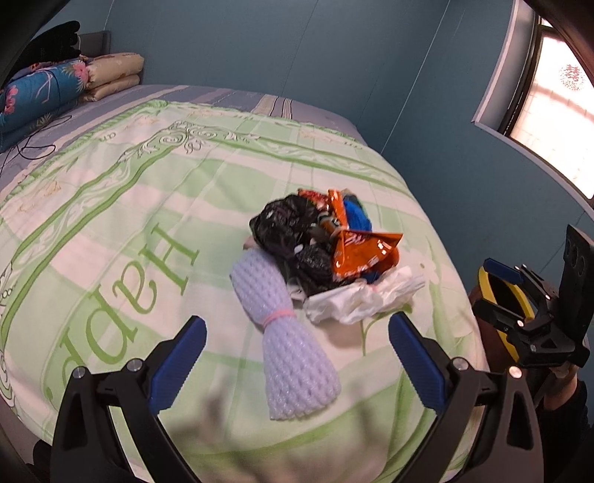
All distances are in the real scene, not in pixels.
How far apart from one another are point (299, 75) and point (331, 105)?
32.4 cm

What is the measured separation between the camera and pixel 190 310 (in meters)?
0.187

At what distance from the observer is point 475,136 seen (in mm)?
665

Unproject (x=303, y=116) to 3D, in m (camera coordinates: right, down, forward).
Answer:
(0.035, -0.690, 1.006)

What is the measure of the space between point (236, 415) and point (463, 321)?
0.308 m

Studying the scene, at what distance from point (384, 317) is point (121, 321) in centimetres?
26.4

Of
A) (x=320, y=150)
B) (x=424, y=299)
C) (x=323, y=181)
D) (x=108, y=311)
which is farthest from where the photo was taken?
(x=320, y=150)

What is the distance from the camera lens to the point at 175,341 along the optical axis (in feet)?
0.267

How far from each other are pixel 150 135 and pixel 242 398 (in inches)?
21.80

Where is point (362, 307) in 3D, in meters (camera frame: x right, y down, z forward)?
(0.053, 0.044, 0.177)

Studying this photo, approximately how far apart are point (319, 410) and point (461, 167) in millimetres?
1058

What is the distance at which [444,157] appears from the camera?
88.2cm

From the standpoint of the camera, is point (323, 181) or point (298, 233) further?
point (323, 181)

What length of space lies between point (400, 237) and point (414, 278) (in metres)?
0.060

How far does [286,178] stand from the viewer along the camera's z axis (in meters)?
0.401

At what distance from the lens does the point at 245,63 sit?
1159 mm

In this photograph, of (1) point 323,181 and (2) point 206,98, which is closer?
(1) point 323,181

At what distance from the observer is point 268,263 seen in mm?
199

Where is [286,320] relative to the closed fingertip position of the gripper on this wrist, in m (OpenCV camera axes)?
(-0.008, 0.015, 0.035)

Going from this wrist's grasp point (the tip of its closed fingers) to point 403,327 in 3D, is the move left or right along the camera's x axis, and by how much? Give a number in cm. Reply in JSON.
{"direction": "right", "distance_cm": 4.9}

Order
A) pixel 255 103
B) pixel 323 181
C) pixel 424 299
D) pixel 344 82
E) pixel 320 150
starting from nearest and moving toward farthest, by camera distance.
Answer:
pixel 424 299
pixel 323 181
pixel 320 150
pixel 255 103
pixel 344 82

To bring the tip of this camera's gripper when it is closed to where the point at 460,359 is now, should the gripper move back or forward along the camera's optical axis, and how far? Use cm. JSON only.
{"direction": "back", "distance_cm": 6.7}

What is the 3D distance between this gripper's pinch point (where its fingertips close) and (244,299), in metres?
0.072

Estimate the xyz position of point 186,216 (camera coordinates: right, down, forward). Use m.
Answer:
(-0.143, -0.048, 0.269)

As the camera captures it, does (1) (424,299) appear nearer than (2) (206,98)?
Yes

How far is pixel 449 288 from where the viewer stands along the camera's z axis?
0.294 meters

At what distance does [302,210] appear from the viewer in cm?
20.4
